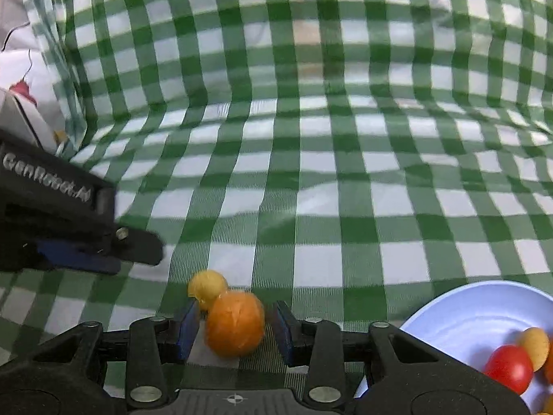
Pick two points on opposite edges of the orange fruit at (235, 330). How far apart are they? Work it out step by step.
Real size ≈ 3.7 cm
Opposite edges: (235, 290), (235, 356)
Size in pixels = 356 - 290 = 66 px
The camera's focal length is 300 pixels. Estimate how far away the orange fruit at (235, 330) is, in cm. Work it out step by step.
Distance = focal length · real size / size in pixels = 300 · 3.7 / 66 = 16.8 cm
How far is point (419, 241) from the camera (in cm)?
18.6
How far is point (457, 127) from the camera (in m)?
0.254
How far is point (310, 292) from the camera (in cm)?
18.6
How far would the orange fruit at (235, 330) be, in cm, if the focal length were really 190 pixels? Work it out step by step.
Distance = focal length · real size / size in pixels = 190 · 3.7 / 66 = 10.7 cm
